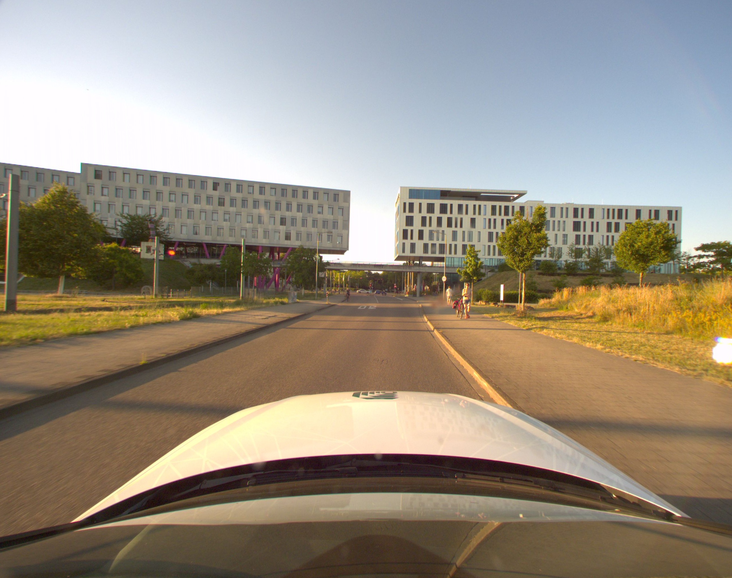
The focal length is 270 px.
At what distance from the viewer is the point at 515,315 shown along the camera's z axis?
13.9 metres

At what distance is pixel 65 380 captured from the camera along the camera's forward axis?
4.42 metres

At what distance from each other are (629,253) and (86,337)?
25.0 metres

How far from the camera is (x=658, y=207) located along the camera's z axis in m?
71.1

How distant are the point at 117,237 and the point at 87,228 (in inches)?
1861

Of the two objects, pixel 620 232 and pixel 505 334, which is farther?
pixel 620 232

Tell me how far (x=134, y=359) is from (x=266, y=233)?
69.5 metres

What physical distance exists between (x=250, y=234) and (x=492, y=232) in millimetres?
61919

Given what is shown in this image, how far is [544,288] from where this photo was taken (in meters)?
42.5

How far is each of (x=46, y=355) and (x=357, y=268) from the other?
54123mm

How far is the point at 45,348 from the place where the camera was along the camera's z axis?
6.17 meters

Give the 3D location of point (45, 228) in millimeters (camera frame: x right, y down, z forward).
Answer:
(-28927, -5165, 24318)

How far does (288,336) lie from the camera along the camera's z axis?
9.34 meters

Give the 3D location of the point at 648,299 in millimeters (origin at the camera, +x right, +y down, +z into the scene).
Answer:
(11462, 494, 11320)

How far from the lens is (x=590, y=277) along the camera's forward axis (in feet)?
134

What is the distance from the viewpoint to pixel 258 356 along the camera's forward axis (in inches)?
254

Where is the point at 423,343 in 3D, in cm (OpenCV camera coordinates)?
(152, 162, 794)

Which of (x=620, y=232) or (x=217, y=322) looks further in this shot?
(x=620, y=232)

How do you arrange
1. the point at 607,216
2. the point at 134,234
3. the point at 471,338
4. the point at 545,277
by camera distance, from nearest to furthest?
the point at 471,338, the point at 545,277, the point at 134,234, the point at 607,216

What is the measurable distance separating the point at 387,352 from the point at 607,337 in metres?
7.00

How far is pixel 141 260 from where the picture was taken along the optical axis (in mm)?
49699

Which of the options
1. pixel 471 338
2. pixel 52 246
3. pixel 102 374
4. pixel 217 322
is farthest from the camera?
pixel 52 246

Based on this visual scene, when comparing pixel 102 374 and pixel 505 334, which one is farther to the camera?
pixel 505 334
